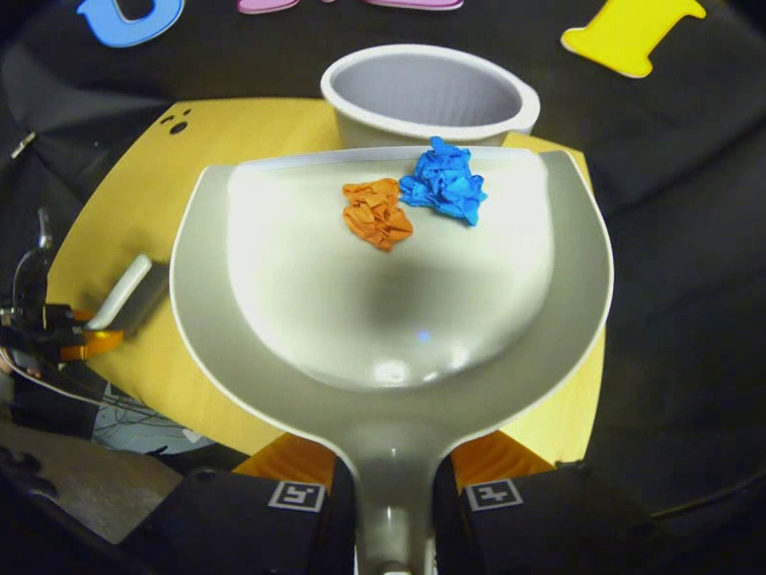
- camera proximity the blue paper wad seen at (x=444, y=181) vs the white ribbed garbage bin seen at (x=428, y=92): The blue paper wad
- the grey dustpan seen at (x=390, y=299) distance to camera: 15.6cm
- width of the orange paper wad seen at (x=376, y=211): 3.1cm
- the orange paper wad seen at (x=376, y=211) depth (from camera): 16.7cm
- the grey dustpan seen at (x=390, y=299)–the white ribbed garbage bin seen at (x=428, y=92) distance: 40.6cm
